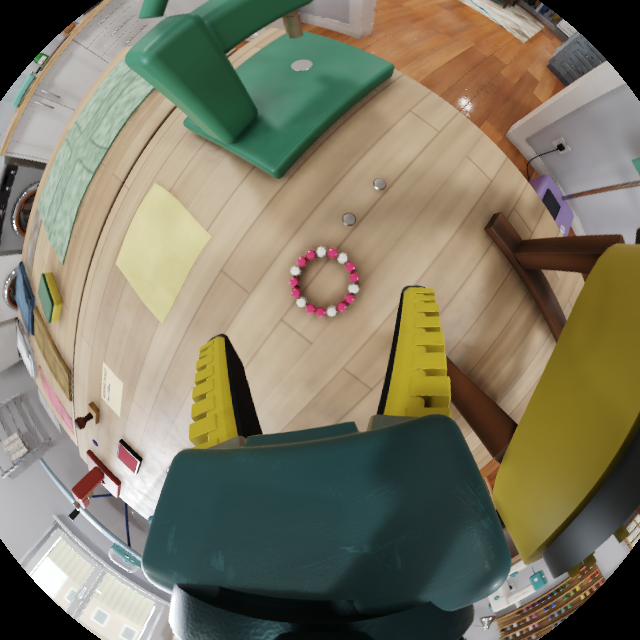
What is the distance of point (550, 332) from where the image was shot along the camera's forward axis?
21.4 centimetres

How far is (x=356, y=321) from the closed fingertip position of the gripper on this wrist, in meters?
0.100

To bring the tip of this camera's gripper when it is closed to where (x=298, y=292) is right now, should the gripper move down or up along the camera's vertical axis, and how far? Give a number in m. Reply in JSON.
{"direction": "up", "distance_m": 0.033}

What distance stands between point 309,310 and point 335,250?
6.2 cm

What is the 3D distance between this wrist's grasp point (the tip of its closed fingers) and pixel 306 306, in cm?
8.6

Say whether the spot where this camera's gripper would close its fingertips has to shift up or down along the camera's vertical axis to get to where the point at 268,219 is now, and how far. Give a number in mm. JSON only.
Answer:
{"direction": "up", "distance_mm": 107}

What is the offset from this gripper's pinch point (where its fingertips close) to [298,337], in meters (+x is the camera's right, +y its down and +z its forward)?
(-0.019, 0.012, 0.099)

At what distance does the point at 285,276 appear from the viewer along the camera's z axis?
22.7cm

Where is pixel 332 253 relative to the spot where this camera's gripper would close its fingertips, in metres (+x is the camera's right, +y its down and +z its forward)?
(0.014, -0.068, 0.069)

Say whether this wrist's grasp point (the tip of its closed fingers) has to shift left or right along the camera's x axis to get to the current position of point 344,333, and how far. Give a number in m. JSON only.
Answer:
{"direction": "right", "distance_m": 0.028}

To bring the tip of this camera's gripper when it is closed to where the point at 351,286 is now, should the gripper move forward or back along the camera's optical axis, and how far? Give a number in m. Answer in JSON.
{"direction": "forward", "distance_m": 0.075}

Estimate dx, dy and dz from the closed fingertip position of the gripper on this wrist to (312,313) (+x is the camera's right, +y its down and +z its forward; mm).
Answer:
(-5, -13, 93)

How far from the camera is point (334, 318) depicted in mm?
233

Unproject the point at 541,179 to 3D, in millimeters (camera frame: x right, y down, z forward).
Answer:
(1133, -719, 644)

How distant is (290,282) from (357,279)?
63mm

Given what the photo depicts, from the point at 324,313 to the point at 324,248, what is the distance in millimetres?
61

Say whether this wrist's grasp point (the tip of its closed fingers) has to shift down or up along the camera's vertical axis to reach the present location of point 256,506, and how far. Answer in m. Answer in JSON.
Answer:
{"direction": "down", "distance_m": 0.031}

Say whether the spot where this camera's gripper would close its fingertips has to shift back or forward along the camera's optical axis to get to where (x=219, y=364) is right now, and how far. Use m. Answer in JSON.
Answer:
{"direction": "back", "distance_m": 0.033}

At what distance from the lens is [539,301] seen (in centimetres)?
19.7

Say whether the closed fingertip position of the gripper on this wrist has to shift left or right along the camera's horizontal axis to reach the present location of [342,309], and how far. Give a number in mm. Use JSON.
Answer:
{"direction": "right", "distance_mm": 24}
